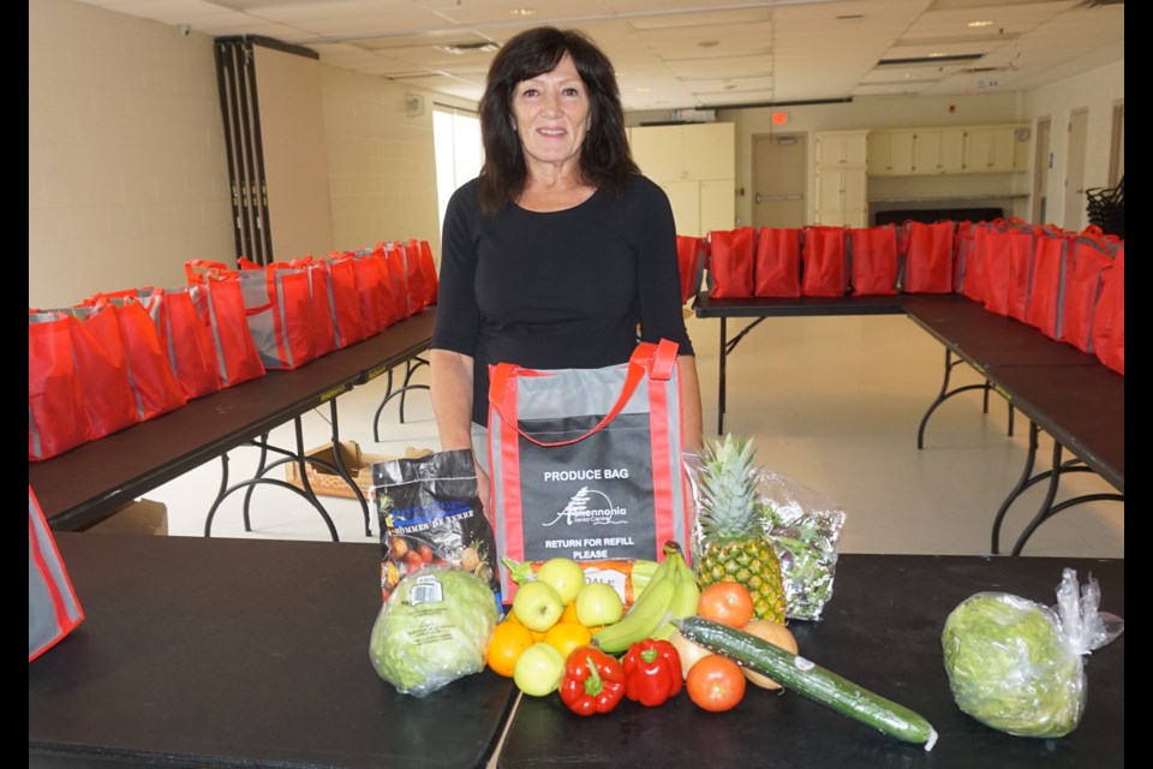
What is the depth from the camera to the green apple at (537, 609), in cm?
116.3
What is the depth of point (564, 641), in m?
1.144
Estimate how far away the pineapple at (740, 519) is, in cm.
124.4
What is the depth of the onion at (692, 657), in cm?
111.2
